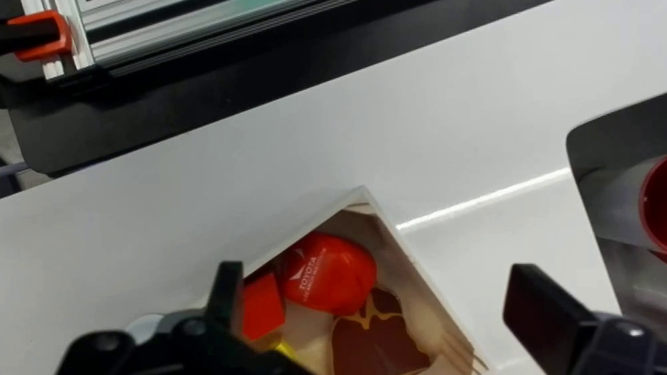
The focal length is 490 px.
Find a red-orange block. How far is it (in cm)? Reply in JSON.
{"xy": [262, 307], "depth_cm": 29.7}
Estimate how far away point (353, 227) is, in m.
0.326
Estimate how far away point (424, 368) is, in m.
0.325
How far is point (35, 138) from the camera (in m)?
0.385
